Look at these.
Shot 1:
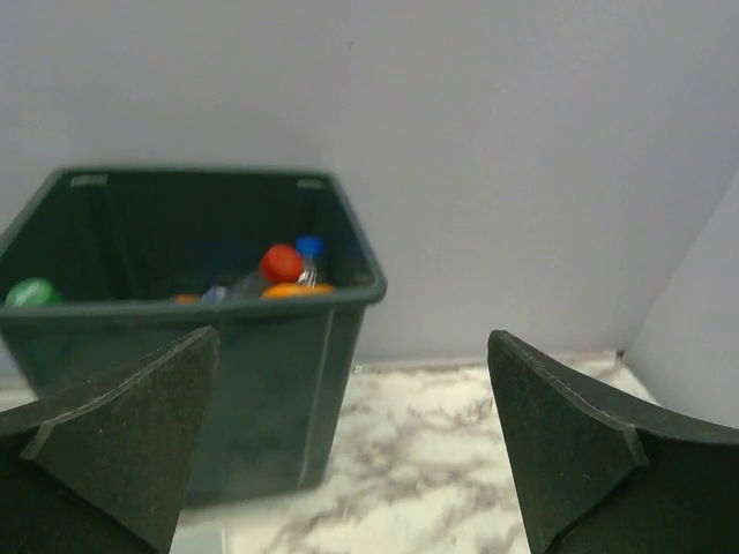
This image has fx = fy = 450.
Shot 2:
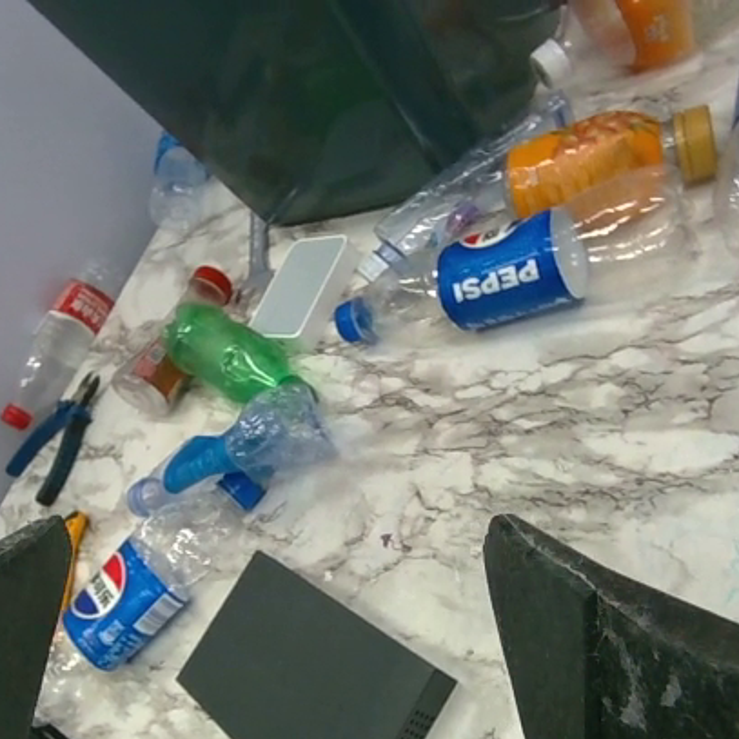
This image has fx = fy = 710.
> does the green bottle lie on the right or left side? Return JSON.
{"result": "left"}
